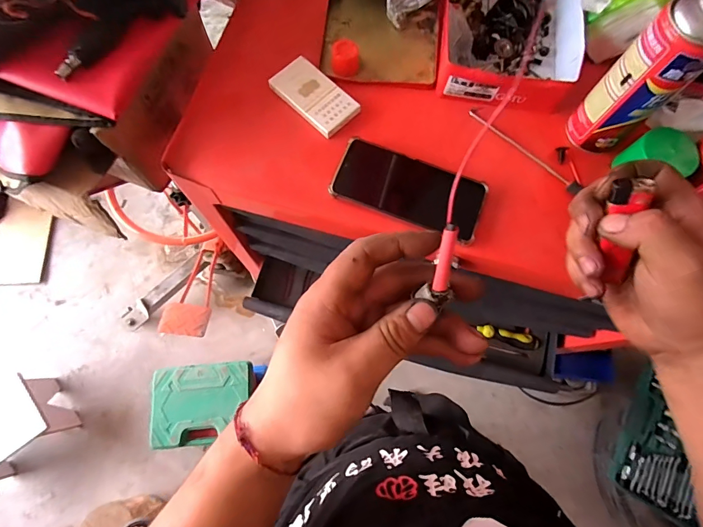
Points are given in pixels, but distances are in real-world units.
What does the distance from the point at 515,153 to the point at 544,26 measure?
209 millimetres

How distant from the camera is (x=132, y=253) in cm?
147.5

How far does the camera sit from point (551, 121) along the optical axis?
0.488m

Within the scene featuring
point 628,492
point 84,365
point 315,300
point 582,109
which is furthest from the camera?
point 84,365

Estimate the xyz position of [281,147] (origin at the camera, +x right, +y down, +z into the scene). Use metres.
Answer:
(-0.085, -0.141, 0.471)

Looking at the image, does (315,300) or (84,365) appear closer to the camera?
(315,300)

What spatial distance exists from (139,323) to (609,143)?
139.7 centimetres

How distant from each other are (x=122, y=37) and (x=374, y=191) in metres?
0.315

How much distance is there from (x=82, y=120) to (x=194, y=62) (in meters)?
0.168

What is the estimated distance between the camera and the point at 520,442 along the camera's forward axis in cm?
138.6

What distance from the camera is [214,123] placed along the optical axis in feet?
1.535

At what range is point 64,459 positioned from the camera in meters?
1.274

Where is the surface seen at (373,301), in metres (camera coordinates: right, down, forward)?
(0.013, 0.023, 0.234)

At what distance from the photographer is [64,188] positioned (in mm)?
450

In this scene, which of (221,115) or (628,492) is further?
(628,492)

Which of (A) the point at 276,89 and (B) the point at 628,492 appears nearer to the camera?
(A) the point at 276,89

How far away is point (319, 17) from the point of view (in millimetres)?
504

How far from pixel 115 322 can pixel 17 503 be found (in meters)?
0.612

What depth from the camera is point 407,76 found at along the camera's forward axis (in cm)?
49.0

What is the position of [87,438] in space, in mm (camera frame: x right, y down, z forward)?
(-879, 583, 1288)

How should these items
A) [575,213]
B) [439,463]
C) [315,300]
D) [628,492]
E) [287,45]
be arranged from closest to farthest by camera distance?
[315,300], [575,213], [439,463], [287,45], [628,492]

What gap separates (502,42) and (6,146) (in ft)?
1.936

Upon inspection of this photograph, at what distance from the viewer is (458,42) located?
1.553 ft
